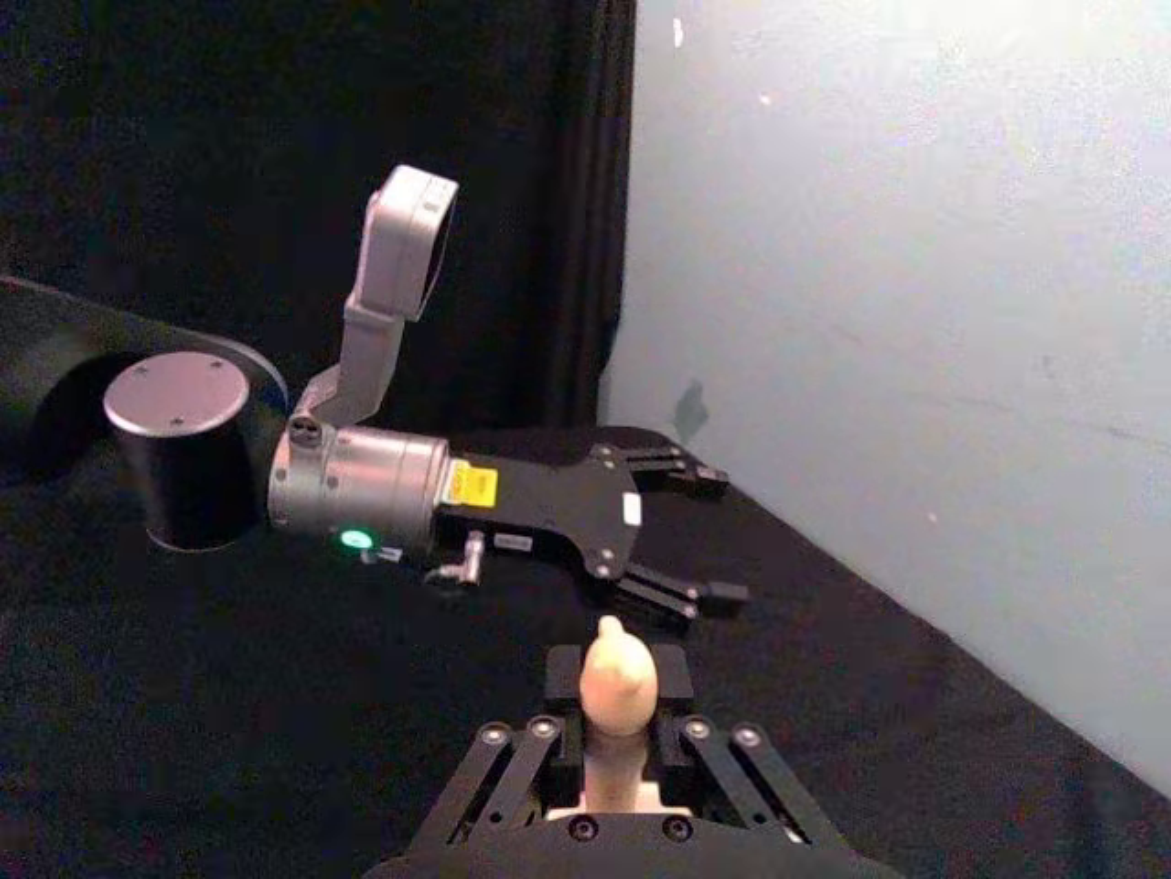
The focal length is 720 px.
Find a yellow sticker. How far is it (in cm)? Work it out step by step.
Position in the image: (472, 484)
Opposite edges: (451, 481), (496, 487)
Span in the image = √((496 − 451)² + (487 − 481)²) = 45 px
Physical span ≈ 2.2 cm
Distance from the camera = focal length × physical span / span in the image = 720 × 2.2 / 45 = 35.2 cm
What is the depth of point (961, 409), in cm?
49.8
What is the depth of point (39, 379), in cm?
30.8
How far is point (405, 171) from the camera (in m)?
0.252
